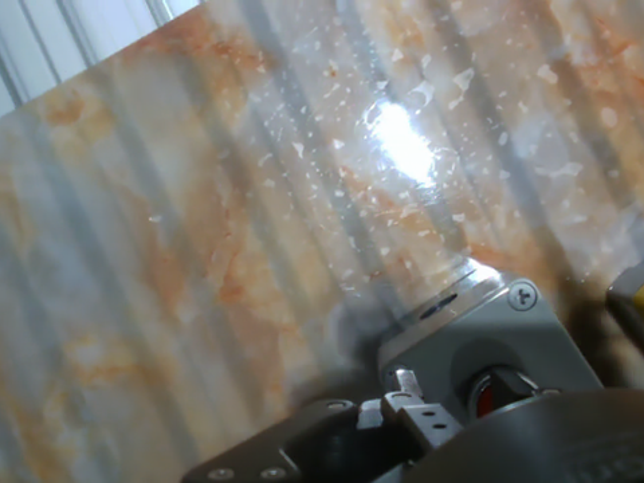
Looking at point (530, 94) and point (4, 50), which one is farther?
point (4, 50)

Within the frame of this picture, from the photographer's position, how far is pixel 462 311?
246 millimetres

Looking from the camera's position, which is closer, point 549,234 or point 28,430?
point 549,234

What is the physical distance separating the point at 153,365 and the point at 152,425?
34mm

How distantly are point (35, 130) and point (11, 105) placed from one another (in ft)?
0.066

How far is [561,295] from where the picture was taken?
1.049 ft

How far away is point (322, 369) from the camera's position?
1.092 ft

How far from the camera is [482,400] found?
8.75 inches

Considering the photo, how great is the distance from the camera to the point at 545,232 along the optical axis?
12.59 inches

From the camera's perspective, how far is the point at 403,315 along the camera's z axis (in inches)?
12.92

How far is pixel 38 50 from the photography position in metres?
0.344

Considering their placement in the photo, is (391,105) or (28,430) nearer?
(391,105)

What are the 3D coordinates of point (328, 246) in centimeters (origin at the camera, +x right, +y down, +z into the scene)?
(0.3, 0.3, 33.1)

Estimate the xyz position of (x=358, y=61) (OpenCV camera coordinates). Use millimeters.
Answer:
(20, -97, 326)

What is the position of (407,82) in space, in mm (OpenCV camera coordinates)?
(46, -85, 324)

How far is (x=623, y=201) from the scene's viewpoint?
315 mm

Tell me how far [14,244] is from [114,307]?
0.066m

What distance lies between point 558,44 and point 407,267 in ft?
0.467

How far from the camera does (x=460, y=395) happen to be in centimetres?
24.2

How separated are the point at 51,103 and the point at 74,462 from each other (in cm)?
19.9

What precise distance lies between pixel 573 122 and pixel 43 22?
0.962 feet
